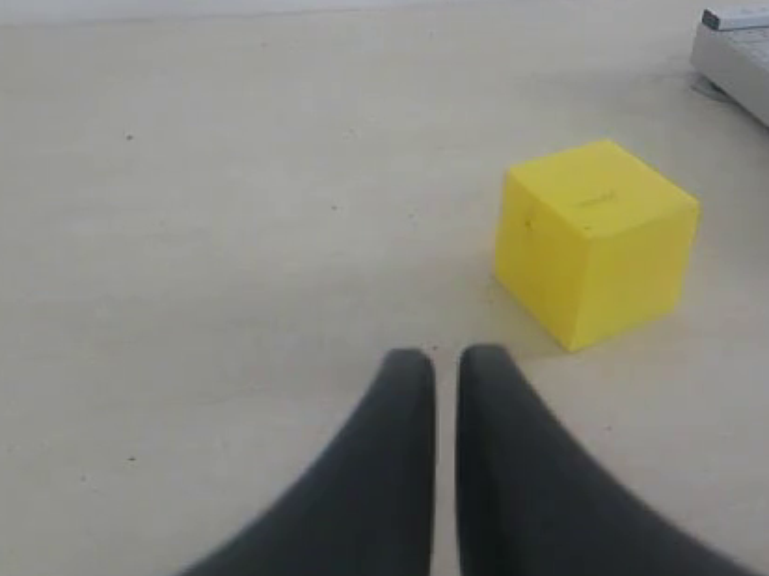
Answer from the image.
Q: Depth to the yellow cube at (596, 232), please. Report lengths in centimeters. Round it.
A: 36 centimeters
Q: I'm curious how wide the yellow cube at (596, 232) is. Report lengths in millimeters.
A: 93 millimeters
